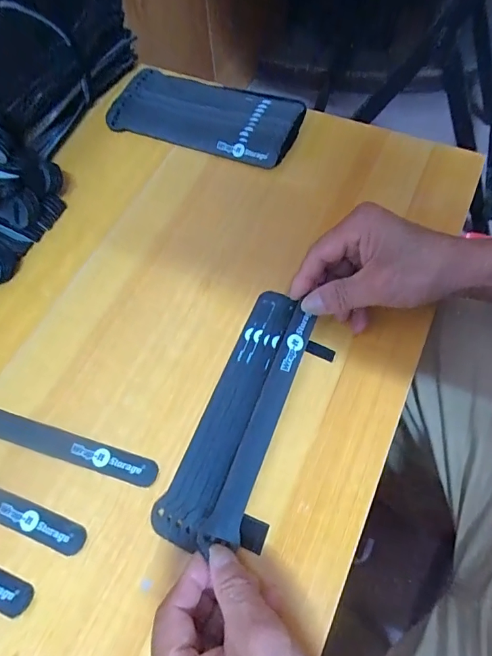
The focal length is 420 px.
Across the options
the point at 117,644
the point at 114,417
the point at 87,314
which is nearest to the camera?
the point at 117,644

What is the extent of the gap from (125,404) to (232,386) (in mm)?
83

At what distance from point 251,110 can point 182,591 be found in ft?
1.395

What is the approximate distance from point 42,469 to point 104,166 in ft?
1.009

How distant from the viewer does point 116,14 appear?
45.6 cm

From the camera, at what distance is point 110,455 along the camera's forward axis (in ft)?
1.014

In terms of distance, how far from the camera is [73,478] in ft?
1.002

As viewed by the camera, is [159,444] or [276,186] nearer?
[159,444]

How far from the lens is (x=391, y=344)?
33.5 centimetres

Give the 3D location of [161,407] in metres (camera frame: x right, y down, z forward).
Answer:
(-0.064, 0.061, 0.324)

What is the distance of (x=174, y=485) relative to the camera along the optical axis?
0.982ft

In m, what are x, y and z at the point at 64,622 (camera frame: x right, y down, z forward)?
(-0.116, 0.188, 0.271)

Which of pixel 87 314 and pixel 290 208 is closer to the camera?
pixel 87 314

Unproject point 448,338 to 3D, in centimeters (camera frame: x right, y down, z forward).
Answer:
(18.5, 1.0, 38.7)

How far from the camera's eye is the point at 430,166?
1.493 feet

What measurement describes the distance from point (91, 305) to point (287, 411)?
193 mm

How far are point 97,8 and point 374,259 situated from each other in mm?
414

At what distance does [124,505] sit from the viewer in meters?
0.297

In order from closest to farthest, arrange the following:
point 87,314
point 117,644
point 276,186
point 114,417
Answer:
point 117,644
point 114,417
point 87,314
point 276,186

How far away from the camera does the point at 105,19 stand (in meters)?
0.459

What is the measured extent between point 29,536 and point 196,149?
1.240ft

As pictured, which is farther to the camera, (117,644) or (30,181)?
(30,181)

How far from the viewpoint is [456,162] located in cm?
44.2
